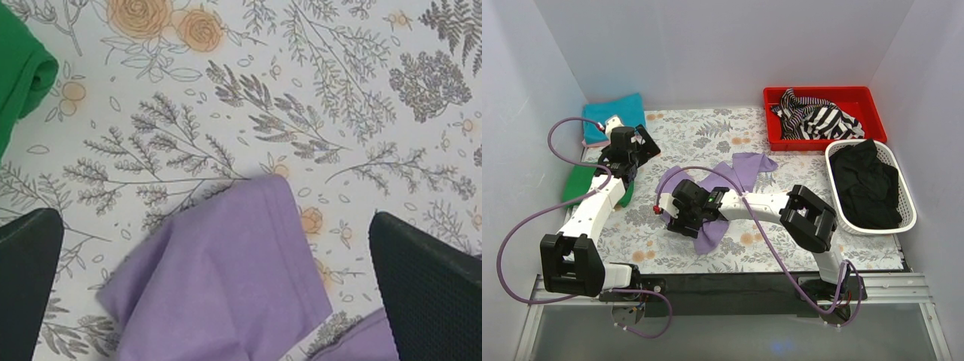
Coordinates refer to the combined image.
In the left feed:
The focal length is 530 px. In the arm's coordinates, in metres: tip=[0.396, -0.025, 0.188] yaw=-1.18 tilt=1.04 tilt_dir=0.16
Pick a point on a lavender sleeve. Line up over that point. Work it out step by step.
Lavender sleeve: pixel (202, 344)
Where the gripper would land: (107, 223)
Gap right in the picture ≈ 0.051 m
Gap up in the picture ≈ -0.066 m
Picture right, in the arm's axes = (cos(yaw), sin(yaw)) = (cos(-1.18), sin(-1.18)) = (0.381, -0.925)
Picture up, in the arm's axes = (-sin(yaw), cos(yaw)) = (0.925, 0.381)
Move = gap right × picture right + gap up × picture up = 0.051 × (0.381, -0.925) + (-0.066) × (0.925, 0.381) = (-0.042, -0.072) m
Goal = tip + move = (0.396, -0.025) + (-0.042, -0.072) = (0.354, -0.097) m
Length of the move = √((-0.042)² + (-0.072)²) = 0.083 m
Lined up already (within 0.02 m)? 0.083 ≥ 0.02, so no
